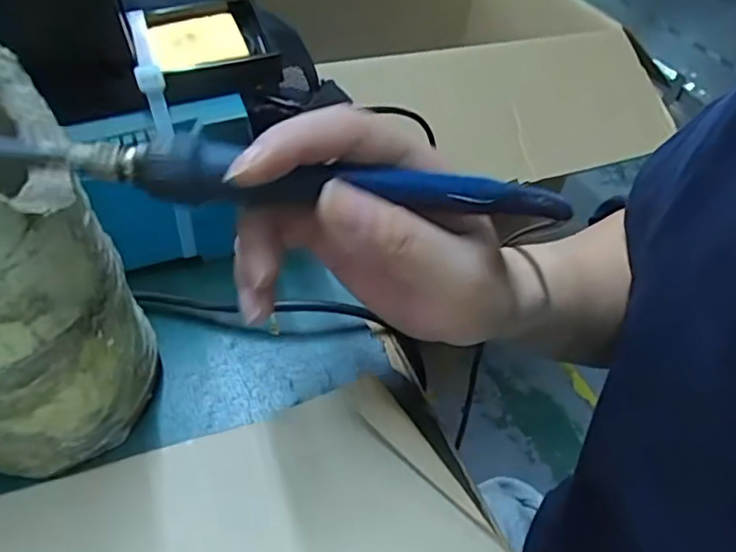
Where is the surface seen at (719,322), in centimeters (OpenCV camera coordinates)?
(14.5, 2.0, 24.8)

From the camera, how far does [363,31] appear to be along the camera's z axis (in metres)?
1.276

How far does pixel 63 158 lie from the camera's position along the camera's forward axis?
197 millimetres

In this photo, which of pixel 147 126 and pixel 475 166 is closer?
pixel 147 126

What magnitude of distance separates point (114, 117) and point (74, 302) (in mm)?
124

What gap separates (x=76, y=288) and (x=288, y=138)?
0.102m

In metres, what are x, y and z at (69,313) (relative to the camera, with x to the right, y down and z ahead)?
(-0.109, 0.014, 0.220)

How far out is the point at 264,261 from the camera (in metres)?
0.205

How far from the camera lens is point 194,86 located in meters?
0.314

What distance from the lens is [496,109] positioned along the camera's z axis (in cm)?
81.3

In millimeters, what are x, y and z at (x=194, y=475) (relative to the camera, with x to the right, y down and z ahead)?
(-78, 90, 265)

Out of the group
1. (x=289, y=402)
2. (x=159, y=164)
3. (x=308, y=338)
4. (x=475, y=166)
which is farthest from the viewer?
(x=475, y=166)

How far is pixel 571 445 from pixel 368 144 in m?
1.040

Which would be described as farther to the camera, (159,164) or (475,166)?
(475,166)

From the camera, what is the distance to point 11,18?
0.278m

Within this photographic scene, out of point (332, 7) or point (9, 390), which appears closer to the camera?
point (9, 390)

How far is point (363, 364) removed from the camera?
309 mm

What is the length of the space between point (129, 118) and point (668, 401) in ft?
0.939

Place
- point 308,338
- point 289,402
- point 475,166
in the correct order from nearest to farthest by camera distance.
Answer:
point 289,402 < point 308,338 < point 475,166

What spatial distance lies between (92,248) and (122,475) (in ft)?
0.341

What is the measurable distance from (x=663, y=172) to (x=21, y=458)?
13.05 inches

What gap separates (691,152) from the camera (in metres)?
0.294

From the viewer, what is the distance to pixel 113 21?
0.293 metres
